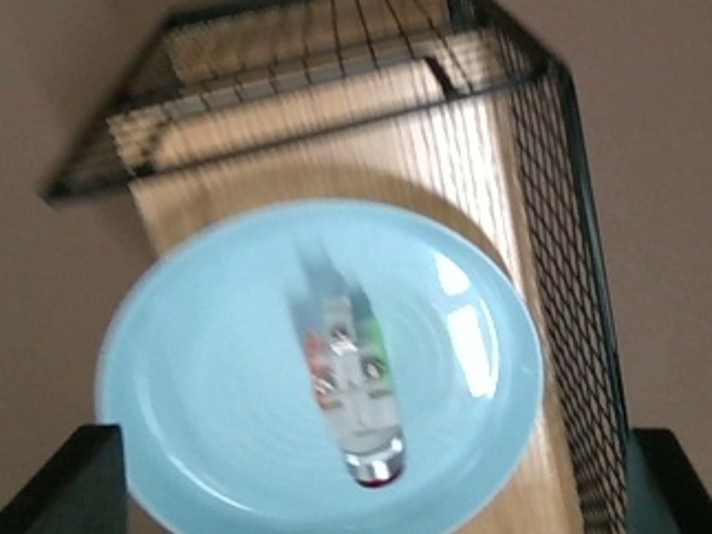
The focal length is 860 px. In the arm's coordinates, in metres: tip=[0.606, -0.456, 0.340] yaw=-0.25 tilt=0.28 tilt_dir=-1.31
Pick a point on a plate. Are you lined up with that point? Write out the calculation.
Plate: pixel (239, 464)
Going straight down, the gripper lands at: (336, 152)
Offset right in the image ≈ -0.052 m
Offset up in the image ≈ -0.145 m
Image right, in the arm's axes = (cos(yaw), sin(yaw)) = (cos(-0.25), sin(-0.25)) = (0.969, -0.247)
Image up, in the arm's axes = (-sin(yaw), cos(yaw)) = (0.247, 0.969)
Move = offset right × image right + offset up × image up = -0.052 × (0.969, -0.247) + (-0.145) × (0.247, 0.969) = (-0.086, -0.128) m
Goal = tip + move = (0.606, -0.456) + (-0.086, -0.128) = (0.520, -0.584) m
Distance to move = √((-0.086)² + (-0.128)²) = 0.154 m
Lined up (within 0.02 m)? 0.154 ≥ 0.02, so no
